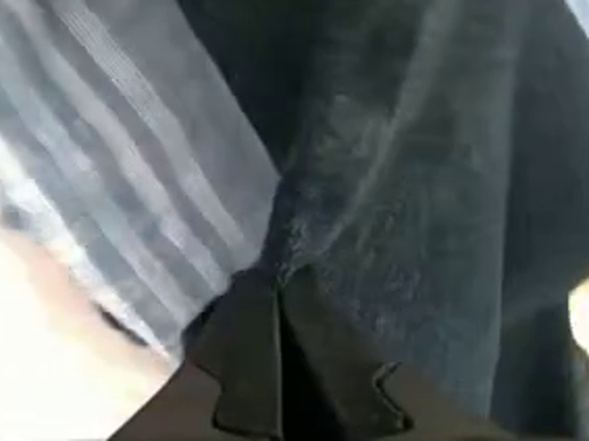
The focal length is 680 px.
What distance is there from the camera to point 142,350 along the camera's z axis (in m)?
0.24

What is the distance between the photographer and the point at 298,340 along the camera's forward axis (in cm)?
8.3

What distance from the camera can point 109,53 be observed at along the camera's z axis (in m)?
0.20

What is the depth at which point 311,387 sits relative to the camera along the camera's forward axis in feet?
0.25

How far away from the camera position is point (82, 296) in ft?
0.73

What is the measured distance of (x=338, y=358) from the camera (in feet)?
0.25

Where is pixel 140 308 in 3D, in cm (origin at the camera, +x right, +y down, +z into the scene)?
(-5.0, 2.8, 21.3)

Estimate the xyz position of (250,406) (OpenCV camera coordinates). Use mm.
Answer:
(-4, 18, 65)

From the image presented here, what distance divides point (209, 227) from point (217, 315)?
0.14 meters

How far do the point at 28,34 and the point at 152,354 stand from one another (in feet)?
0.39

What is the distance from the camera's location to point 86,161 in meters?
0.20

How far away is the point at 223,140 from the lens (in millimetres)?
224

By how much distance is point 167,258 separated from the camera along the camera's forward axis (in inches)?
8.55

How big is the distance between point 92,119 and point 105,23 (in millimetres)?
30

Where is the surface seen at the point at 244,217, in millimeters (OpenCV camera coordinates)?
(-18, -1, 229)

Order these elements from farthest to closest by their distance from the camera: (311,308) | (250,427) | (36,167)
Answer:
(36,167)
(311,308)
(250,427)

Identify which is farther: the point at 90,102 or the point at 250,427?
the point at 90,102

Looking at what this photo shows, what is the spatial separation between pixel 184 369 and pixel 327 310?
0.03 metres

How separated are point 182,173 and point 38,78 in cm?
5.4

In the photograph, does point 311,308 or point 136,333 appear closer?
point 311,308

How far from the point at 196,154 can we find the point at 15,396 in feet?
0.32

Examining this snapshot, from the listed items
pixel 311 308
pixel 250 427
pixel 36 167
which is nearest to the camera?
pixel 250 427
